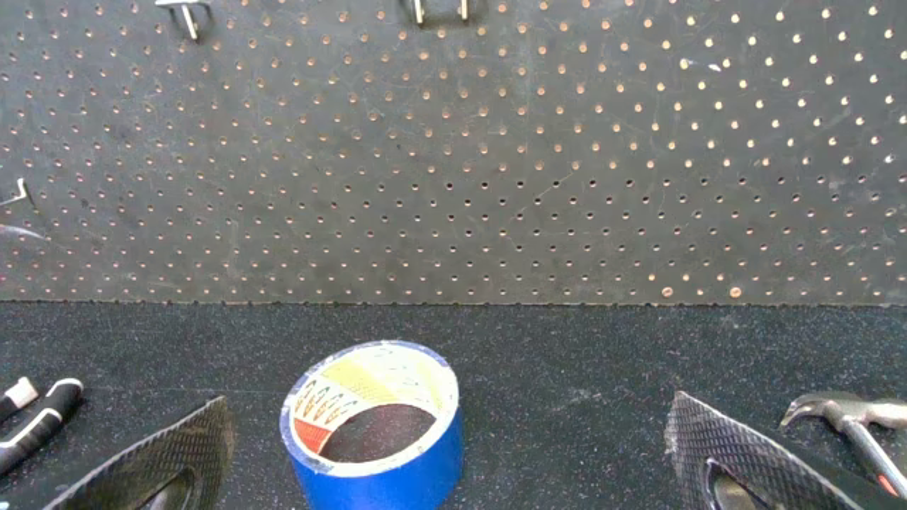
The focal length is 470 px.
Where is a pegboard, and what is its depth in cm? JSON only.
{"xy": [561, 150], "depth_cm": 31.9}
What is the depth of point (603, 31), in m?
0.28
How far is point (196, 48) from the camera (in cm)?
31.3
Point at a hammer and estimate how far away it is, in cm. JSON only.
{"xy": [839, 405], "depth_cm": 26.5}
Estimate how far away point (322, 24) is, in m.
0.30
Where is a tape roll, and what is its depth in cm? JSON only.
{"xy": [370, 412], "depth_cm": 29.6}
